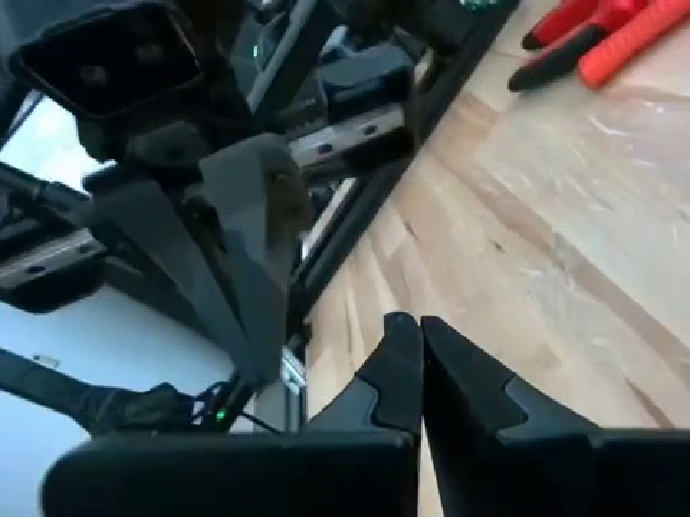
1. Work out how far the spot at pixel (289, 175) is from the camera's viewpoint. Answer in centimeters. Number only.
17.4
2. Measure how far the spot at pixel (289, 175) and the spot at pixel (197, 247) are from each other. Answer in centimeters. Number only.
4.2
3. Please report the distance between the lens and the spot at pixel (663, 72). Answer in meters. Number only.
0.231
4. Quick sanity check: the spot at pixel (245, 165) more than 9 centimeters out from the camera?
Yes.
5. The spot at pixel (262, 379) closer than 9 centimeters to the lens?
No.
